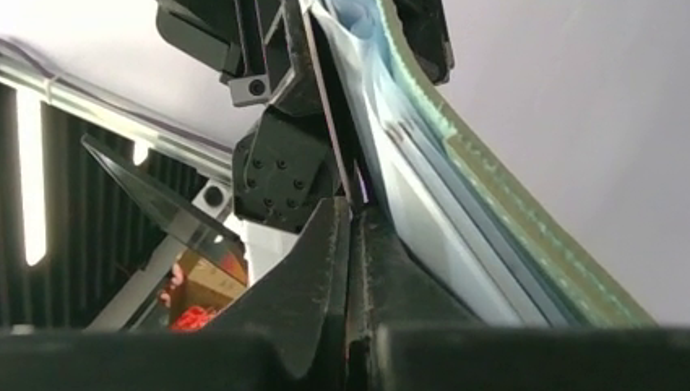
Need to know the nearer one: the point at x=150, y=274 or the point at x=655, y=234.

The point at x=655, y=234.

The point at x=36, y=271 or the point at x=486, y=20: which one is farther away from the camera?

The point at x=36, y=271.

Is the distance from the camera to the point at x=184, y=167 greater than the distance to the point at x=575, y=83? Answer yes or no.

Yes.

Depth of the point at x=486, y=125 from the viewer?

~0.701 meters.

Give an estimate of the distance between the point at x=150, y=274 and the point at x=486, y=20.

~4.476 meters.

